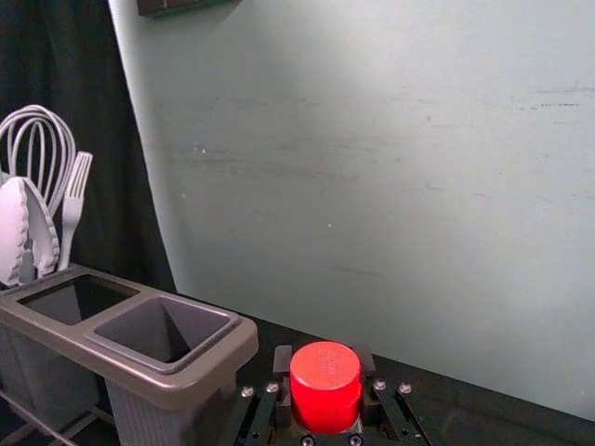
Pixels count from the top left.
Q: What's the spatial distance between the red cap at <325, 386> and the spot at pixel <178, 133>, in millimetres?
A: Approx. 844 millimetres
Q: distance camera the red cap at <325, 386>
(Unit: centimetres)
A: Approx. 12.6 centimetres
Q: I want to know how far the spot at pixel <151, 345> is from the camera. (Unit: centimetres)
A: Approx. 21.7 centimetres
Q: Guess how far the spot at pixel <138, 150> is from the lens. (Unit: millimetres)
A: Approx. 835 millimetres
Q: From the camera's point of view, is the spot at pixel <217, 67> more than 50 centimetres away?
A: Yes
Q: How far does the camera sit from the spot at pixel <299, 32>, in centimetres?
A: Approx. 65.2 centimetres
